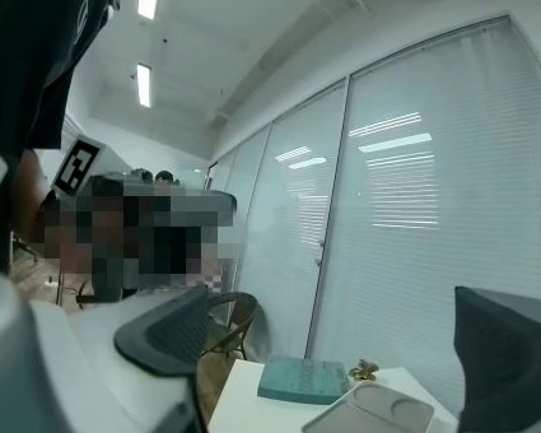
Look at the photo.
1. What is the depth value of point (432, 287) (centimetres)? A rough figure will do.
Its depth is about 52 cm.
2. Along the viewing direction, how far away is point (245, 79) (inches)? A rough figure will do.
Somewhere near 112 in.
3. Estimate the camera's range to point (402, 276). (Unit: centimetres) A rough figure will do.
About 62 cm from the camera.
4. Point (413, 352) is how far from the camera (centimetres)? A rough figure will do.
Roughly 51 cm from the viewpoint.
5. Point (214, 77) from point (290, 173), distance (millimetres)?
I get 2818 mm.
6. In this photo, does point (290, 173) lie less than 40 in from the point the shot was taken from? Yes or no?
no
